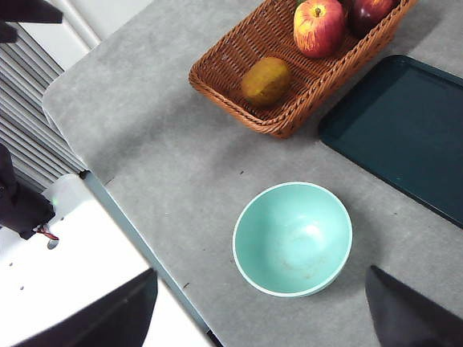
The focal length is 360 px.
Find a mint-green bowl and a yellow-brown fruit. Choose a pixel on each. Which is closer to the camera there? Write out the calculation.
Mint-green bowl: pixel (292, 238), depth ≈ 41.0 cm
Yellow-brown fruit: pixel (266, 79), depth ≈ 46.9 cm
Compare the depths: 41.0 < 46.9
Closer to the camera: mint-green bowl
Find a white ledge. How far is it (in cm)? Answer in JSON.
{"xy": [87, 265], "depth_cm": 47.8}
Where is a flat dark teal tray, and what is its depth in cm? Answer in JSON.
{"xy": [432, 136], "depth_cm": 41.7}
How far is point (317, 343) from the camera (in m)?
0.353
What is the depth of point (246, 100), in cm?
49.8
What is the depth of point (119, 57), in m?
0.695
